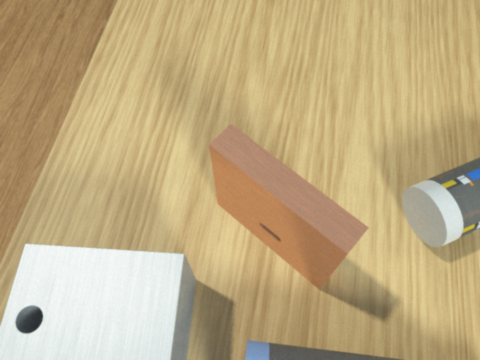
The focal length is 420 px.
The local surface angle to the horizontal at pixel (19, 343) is 0 deg.
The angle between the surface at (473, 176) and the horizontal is 21 deg.
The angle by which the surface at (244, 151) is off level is 0 deg.
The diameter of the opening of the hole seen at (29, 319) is 1.7cm.
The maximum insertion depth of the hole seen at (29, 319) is 3.1cm.
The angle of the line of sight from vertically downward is 26 deg.
